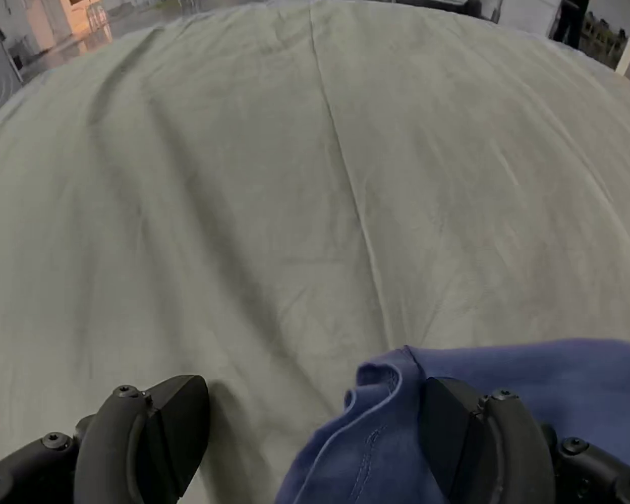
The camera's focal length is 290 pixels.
* **camera distance difference the spot at (492, 34) vs the spot at (122, 166):** 22.0 centimetres
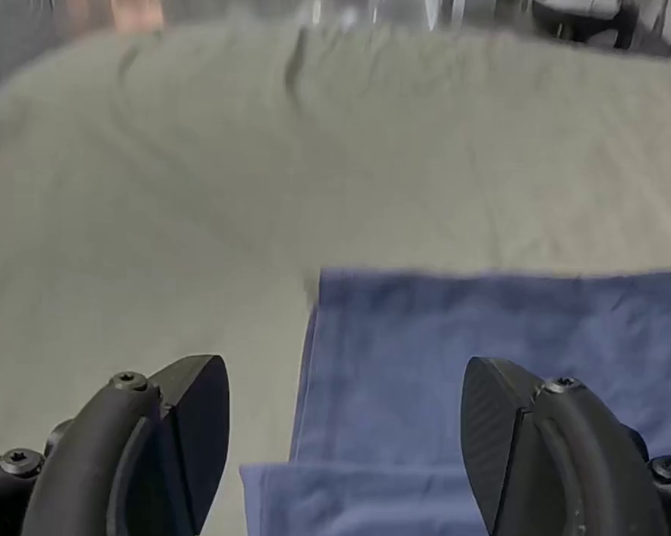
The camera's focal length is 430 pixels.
* **camera distance difference the spot at (381, 310) vs the spot at (375, 472):** 7.7 centimetres
